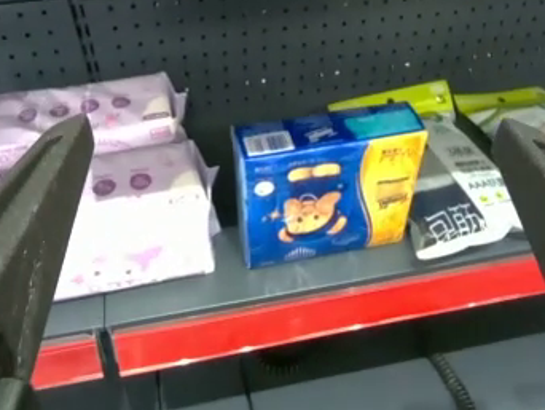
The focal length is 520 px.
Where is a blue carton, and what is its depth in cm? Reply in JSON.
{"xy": [330, 187], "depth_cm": 45.3}
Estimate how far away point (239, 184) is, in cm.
44.2
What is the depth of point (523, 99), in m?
0.676
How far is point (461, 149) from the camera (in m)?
0.576
